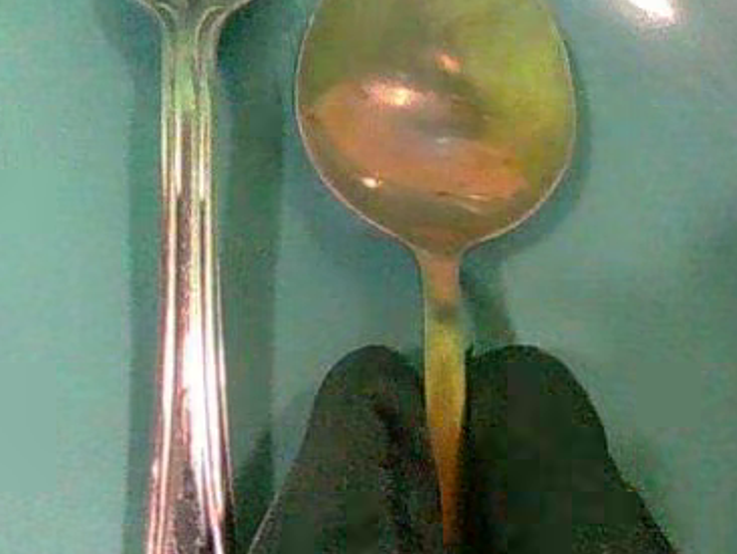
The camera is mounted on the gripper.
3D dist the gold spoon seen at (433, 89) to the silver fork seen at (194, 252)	1.5 inches
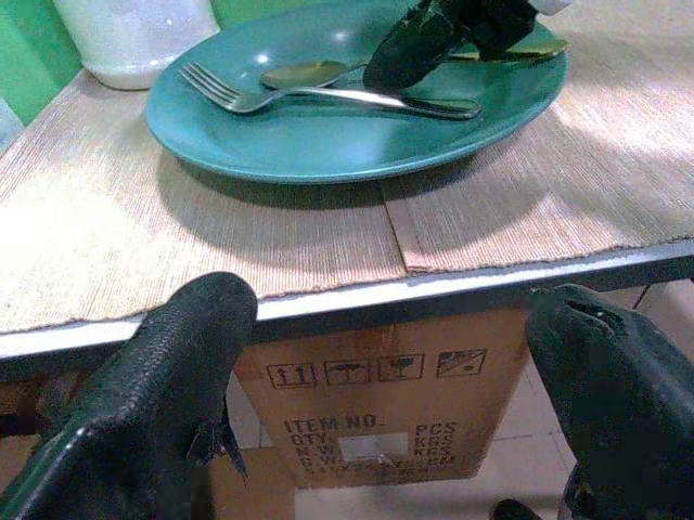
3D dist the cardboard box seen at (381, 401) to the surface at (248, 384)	6.1 inches
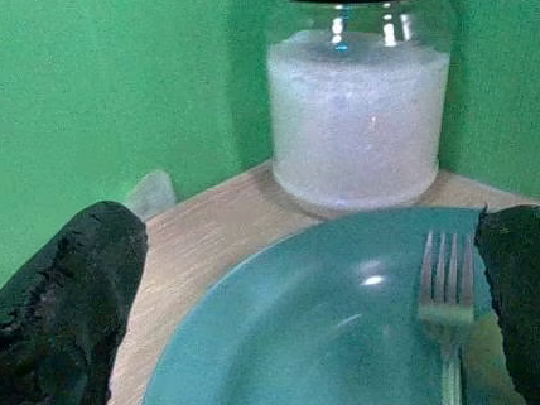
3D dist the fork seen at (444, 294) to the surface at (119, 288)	7.1 inches
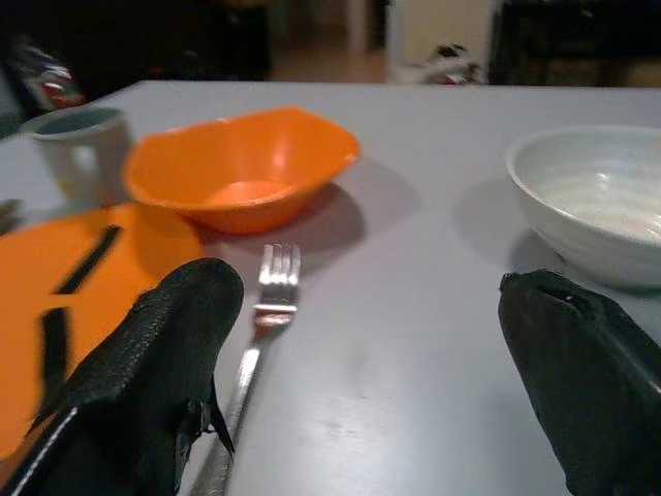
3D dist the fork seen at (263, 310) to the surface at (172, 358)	8.2 inches
